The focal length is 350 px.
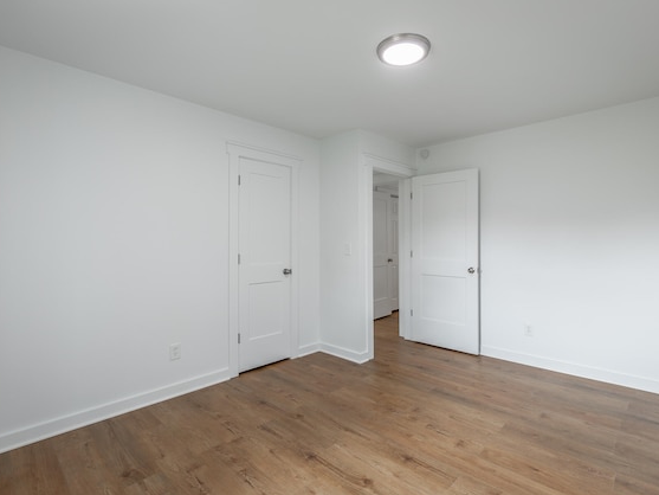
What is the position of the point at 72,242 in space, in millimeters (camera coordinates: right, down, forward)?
(-1797, -38, 2506)

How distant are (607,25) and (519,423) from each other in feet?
8.45

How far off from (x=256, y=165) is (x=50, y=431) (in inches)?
104

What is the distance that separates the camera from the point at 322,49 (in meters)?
2.21

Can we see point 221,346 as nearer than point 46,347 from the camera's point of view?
No

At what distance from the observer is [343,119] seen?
343cm

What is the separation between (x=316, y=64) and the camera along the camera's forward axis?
94.8 inches

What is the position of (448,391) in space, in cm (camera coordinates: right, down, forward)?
(104, 125, 298)

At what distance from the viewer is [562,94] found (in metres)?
2.79

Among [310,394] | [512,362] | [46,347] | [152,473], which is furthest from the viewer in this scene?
[512,362]

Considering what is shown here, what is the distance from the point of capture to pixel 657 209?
9.36 ft

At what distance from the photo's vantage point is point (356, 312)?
3.75m

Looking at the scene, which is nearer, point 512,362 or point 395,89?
point 395,89

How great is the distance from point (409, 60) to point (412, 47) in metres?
0.12

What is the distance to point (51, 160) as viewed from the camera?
2.43 metres

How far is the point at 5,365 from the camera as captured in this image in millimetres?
2266

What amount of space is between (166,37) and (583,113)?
3.55 meters

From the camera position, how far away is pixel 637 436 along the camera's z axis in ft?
7.34

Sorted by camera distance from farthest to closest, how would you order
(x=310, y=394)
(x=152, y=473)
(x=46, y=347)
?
1. (x=310, y=394)
2. (x=46, y=347)
3. (x=152, y=473)

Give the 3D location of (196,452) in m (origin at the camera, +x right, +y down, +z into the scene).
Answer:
(-0.82, 1.27, 2.18)

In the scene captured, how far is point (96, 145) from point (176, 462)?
224 centimetres

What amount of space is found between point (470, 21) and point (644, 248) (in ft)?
8.28
